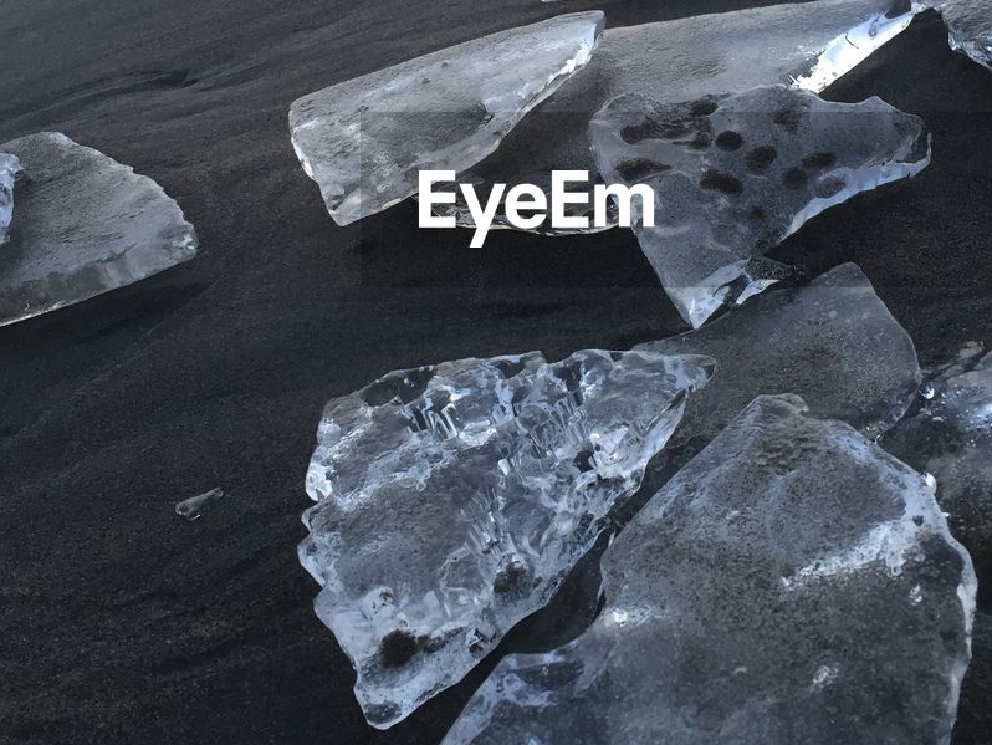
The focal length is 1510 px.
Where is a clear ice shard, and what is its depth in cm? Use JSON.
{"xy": [699, 69], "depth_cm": 143.5}
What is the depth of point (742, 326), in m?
1.149
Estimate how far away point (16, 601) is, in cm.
112.0
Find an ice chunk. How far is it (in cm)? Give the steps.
Location: (471, 501)
Endpoints: (331, 629), (647, 352)
Size in the image = sqrt((647 - 331)**2 + (629 - 352)**2) = 420 px
Actual size ~ 29.1 cm
Depth = focal length * actual size / size in the image = 1510 * 29.1 / 420 = 104.6 cm
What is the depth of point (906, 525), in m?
0.893
